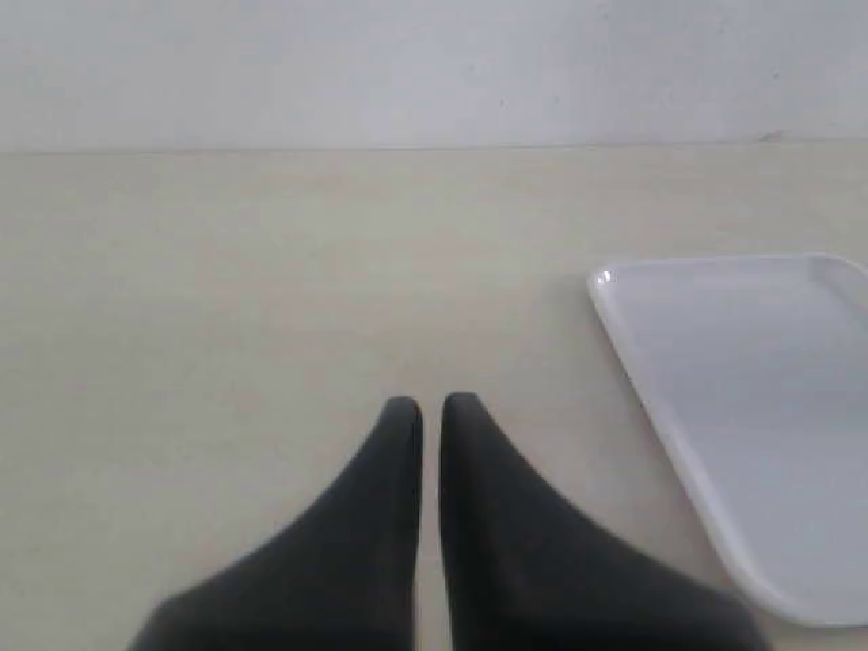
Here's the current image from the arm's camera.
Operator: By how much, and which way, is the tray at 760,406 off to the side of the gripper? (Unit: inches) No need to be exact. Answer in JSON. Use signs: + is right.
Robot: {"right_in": 7}
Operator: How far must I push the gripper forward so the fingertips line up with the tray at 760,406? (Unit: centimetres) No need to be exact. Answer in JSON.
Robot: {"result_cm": 22}
